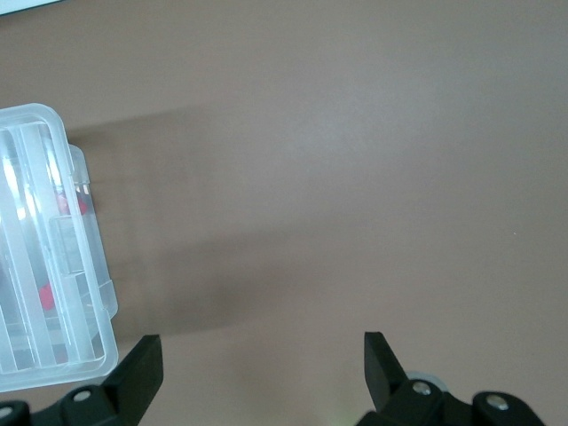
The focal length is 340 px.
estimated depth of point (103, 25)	607 millimeters.
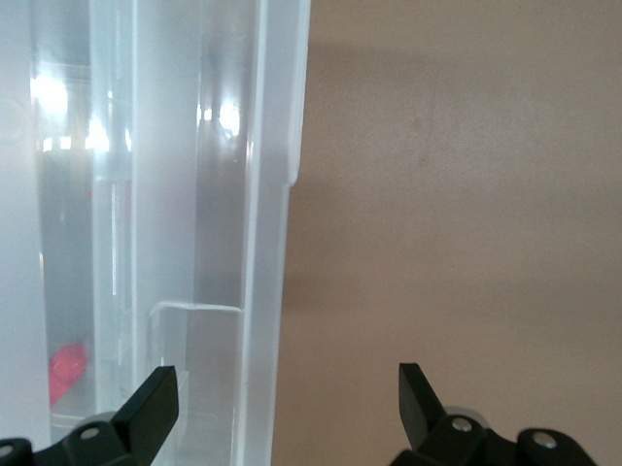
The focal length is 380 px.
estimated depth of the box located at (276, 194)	163 millimeters.
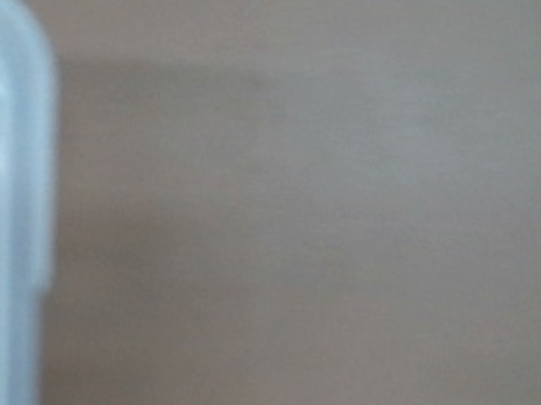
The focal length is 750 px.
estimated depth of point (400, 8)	439 millimeters.
